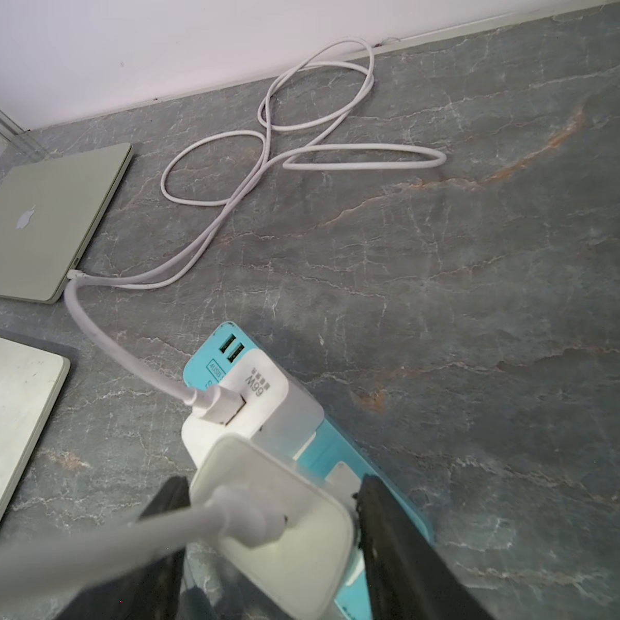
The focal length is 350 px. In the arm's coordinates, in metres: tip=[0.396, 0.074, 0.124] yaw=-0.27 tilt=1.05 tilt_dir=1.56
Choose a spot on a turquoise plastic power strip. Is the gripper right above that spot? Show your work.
Turquoise plastic power strip: at (330, 448)
Going straight down, the gripper lands at: (278, 501)
Offset right in the image ≈ -0.003 m
Offset up in the image ≈ 0.025 m
Image right, in the arm's axes = (cos(yaw), sin(yaw)) = (cos(-0.27), sin(-0.27)) = (0.964, -0.267)
Image up, in the arm's axes = (-sin(yaw), cos(yaw)) = (0.267, 0.964)
Move = offset right × image right + offset up × image up = -0.003 × (0.964, -0.267) + 0.025 × (0.267, 0.964) = (0.004, 0.025) m
Target = tip + move = (0.396, 0.074) + (0.004, 0.025) = (0.400, 0.099) m
Length of the move = √(0.004² + 0.025²) = 0.025 m
Lined up (within 0.02 m)? 0.025 ≥ 0.02, so no
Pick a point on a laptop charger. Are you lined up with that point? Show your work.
Laptop charger: at (279, 418)
Going straight down, the gripper lands at: (278, 501)
Offset right in the image ≈ -0.014 m
Offset up in the image ≈ 0.030 m
Image right, in the arm's axes = (cos(yaw), sin(yaw)) = (cos(-0.27), sin(-0.27)) = (0.964, -0.267)
Image up, in the arm's axes = (-sin(yaw), cos(yaw)) = (0.267, 0.964)
Move = offset right × image right + offset up × image up = -0.014 × (0.964, -0.267) + 0.030 × (0.267, 0.964) = (-0.005, 0.033) m
Target = tip + move = (0.396, 0.074) + (-0.005, 0.033) = (0.391, 0.107) m
Length of the move = √((-0.005)² + 0.033²) = 0.033 m
Lined up (within 0.02 m)? 0.033 ≥ 0.02, so no
